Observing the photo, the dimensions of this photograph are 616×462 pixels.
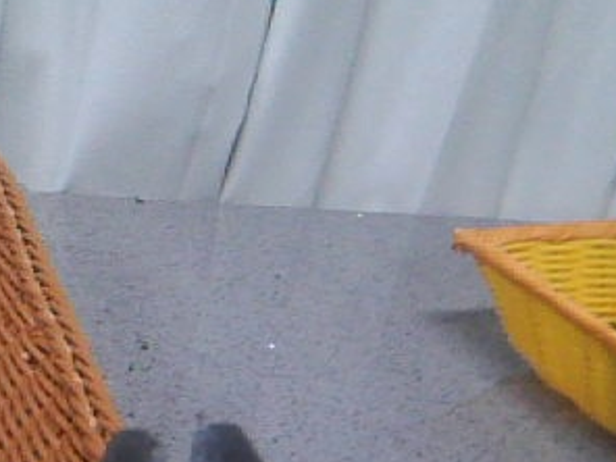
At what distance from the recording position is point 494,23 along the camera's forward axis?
28.06 inches

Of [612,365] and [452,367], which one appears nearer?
[612,365]

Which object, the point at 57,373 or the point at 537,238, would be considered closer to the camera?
the point at 57,373

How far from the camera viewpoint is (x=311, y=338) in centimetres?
54.2

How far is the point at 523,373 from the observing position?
568mm

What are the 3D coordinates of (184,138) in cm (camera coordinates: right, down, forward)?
(-7.7, -5.8, 63.9)

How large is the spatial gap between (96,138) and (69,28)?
6.7 centimetres

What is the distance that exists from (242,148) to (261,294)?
13.3cm

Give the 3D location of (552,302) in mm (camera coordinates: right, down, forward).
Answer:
(114, 34, 504)

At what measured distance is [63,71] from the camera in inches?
23.63

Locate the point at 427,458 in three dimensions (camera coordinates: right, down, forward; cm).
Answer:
(5.3, 10.1, 46.5)

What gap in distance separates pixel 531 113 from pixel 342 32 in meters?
0.18

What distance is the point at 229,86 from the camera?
0.64m

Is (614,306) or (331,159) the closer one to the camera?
(614,306)

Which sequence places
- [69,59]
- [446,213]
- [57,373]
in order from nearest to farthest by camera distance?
[57,373]
[69,59]
[446,213]

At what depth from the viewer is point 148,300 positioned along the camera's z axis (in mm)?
528

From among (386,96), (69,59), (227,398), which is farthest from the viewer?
(386,96)

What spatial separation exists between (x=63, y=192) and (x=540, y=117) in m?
0.36

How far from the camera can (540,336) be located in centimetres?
52.4

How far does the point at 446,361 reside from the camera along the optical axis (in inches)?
21.95

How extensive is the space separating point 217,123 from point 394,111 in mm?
144

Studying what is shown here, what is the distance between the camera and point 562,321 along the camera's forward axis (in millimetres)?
502

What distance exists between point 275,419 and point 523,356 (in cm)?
18.4
